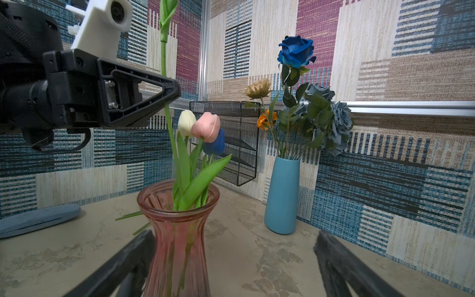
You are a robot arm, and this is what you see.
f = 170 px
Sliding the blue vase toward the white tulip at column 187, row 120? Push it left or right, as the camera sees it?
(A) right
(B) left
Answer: B
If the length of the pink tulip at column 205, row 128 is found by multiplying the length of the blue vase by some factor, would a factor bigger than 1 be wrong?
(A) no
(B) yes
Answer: B
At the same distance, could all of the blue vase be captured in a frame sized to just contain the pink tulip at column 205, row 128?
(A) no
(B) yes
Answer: A
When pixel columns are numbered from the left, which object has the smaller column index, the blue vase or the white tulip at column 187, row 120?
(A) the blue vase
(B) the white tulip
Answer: B
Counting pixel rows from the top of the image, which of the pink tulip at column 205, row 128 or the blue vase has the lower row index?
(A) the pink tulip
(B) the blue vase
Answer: A
